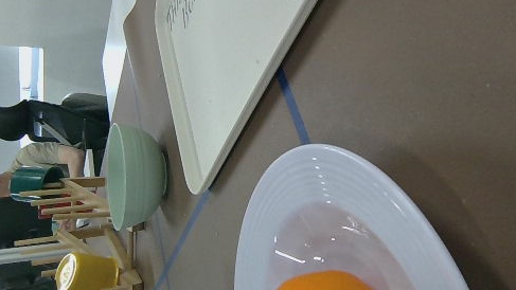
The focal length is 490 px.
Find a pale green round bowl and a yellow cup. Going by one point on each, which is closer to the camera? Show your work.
Pale green round bowl: pixel (136, 160), depth ≈ 57.2 cm
Yellow cup: pixel (84, 274), depth ≈ 72.9 cm
Comparison: 57.2 < 72.9
Closer: pale green round bowl
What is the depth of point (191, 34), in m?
0.515
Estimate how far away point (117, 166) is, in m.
0.672
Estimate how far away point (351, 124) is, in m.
0.273
